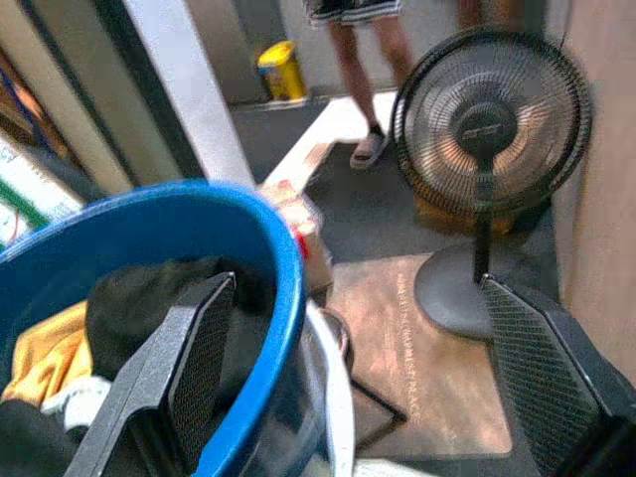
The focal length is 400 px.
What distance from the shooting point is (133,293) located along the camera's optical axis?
292 millimetres

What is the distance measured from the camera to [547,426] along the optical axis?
0.080 m

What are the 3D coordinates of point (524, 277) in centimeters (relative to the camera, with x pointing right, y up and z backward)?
(50.6, -11.3, -99.7)

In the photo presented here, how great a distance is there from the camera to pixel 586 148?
2.128 ft

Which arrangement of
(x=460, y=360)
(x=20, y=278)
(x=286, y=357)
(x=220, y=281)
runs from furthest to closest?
(x=460, y=360) → (x=20, y=278) → (x=286, y=357) → (x=220, y=281)

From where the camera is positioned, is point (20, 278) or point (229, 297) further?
point (20, 278)

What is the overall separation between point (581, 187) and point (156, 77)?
978 millimetres

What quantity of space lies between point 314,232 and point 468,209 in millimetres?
392

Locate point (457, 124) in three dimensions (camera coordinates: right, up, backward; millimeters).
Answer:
(251, 198, -736)

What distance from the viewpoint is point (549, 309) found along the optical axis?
8.6cm

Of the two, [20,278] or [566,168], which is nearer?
[20,278]

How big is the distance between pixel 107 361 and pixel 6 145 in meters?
0.251

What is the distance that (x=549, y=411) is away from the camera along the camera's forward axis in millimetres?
80

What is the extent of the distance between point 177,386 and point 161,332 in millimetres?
14

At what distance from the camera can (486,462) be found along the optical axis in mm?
760

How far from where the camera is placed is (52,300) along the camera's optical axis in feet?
1.193

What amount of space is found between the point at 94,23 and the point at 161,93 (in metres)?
0.202

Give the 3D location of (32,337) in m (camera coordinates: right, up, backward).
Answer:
(-0.248, -0.090, -0.342)

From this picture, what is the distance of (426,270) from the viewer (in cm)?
109.2

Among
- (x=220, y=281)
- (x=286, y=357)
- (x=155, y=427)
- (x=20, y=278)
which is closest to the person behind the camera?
(x=155, y=427)

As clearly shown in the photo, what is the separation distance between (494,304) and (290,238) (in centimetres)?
15.5

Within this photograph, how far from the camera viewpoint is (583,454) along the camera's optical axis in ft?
0.234

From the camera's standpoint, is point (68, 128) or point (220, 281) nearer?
point (220, 281)
